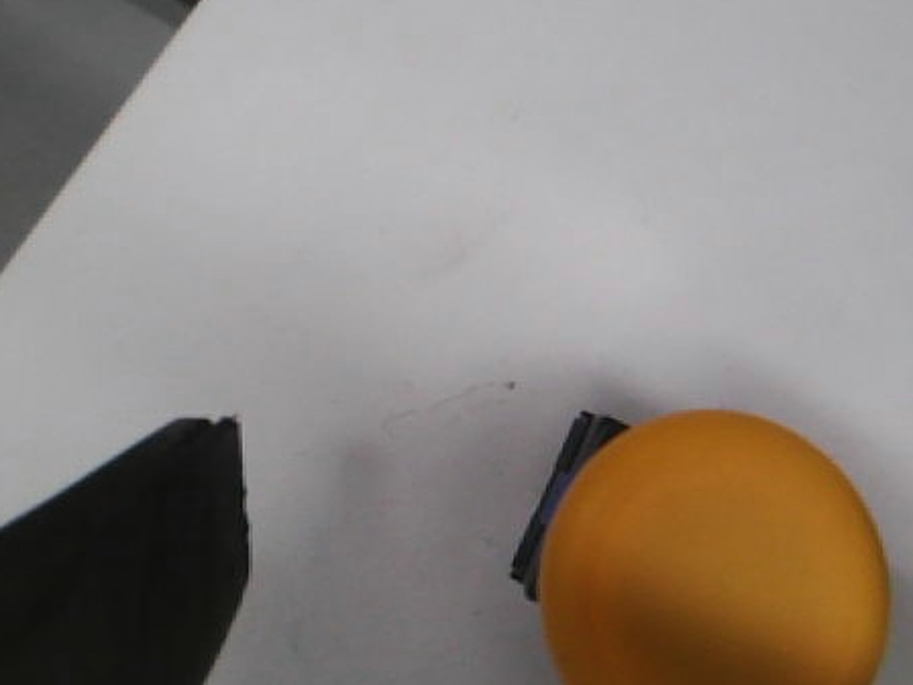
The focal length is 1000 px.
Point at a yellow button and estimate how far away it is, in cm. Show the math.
Pixel: (716, 590)
Opposite edges: (541, 596), (887, 596)
Size in pixels = 887 - 541 = 346 px
True size ≈ 3.8 cm
Depth = focal length · true size / size in pixels = 1000 · 3.8 / 346 = 11.0 cm
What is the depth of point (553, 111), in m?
0.20
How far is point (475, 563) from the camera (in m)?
0.18
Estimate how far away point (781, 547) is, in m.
0.11
